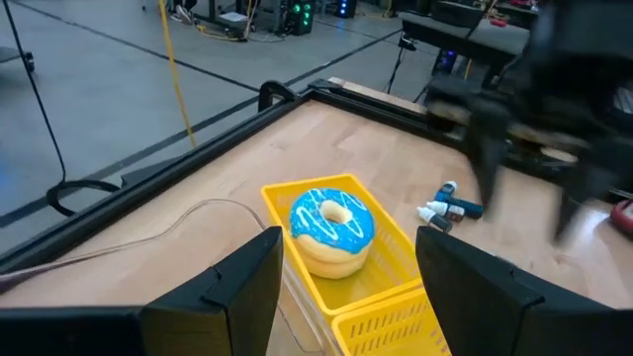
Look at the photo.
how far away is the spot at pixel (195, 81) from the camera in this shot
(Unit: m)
Approx. 2.85m

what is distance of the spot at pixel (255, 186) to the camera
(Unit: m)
Approx. 0.42m

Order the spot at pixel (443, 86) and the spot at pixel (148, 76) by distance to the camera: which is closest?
The spot at pixel (443, 86)

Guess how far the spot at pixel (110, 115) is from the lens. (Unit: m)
Approx. 2.16m

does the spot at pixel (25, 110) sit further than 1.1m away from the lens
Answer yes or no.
Yes

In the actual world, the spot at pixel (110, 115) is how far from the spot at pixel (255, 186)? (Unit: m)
Approx. 2.24m

